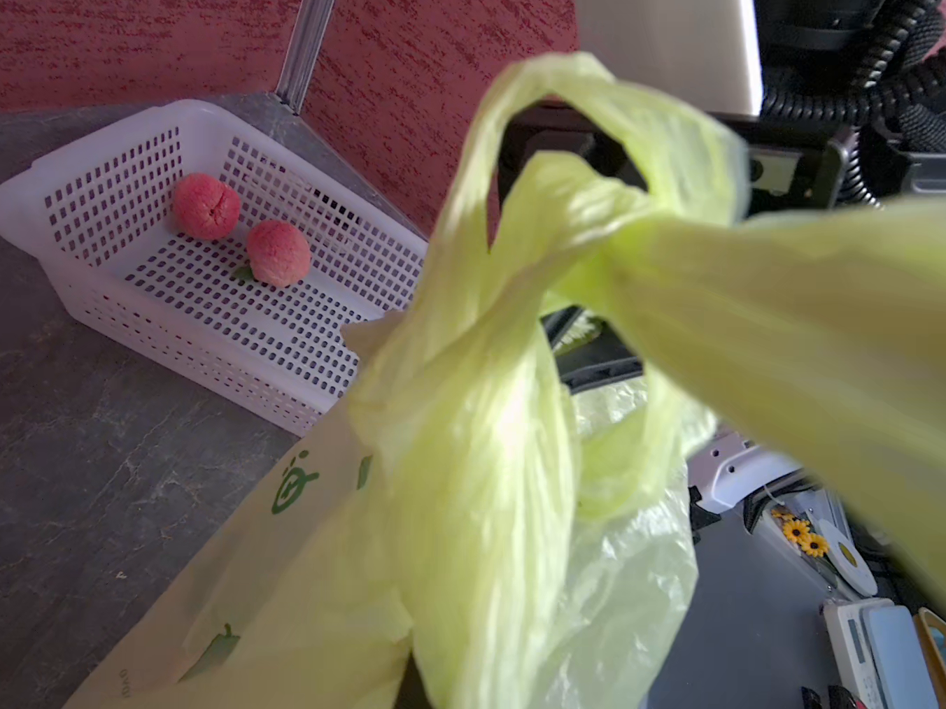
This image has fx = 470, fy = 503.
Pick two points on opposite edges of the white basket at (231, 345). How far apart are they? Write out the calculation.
True size ≈ 24.7 cm
Edge pixels: (135, 349), (270, 139)
Apparent size = sqrt((270 - 135)^2 + (349 - 139)^2) = 250 px
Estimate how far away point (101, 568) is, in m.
0.312
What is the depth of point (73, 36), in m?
0.501
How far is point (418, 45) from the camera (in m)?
0.720
